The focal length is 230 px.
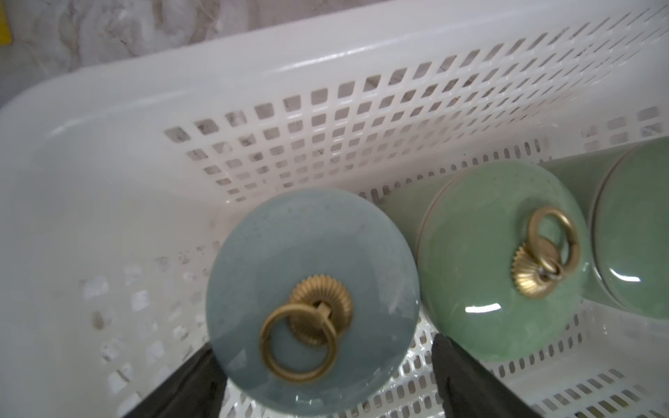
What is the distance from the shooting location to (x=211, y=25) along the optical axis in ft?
0.537

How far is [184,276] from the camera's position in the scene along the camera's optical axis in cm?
12.1

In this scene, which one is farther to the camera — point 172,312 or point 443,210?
point 172,312

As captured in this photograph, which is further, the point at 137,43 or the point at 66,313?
the point at 137,43

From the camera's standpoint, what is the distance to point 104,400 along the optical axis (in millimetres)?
75

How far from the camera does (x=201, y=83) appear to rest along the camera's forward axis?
0.067m

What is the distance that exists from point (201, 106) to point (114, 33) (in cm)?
15.9

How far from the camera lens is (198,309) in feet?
0.408

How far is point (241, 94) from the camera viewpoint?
0.072 meters

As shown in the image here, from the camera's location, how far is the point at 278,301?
73 millimetres

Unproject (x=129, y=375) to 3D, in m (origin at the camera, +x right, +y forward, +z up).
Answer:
(-0.073, 0.084, -0.054)

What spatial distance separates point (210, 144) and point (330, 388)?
0.300 ft

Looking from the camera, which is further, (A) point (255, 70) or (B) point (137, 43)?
(B) point (137, 43)

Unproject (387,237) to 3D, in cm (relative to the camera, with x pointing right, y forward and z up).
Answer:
(2.0, 8.4, -0.7)

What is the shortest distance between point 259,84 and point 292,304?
0.063 metres

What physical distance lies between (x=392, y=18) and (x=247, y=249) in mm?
81

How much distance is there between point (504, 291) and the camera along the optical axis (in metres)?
0.084

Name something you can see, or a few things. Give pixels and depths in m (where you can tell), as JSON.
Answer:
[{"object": "ring handle", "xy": [321, 307]}, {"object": "basket", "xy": [181, 72], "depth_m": 0.066}, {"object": "blue tea canister", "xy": [311, 253], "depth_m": 0.076}]
